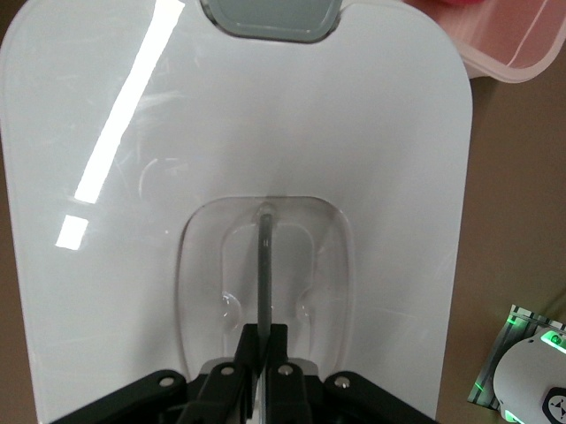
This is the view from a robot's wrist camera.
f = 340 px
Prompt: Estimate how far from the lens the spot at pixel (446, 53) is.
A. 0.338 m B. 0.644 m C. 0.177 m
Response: C. 0.177 m

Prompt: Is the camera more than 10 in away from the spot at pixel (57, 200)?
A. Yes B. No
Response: B. No

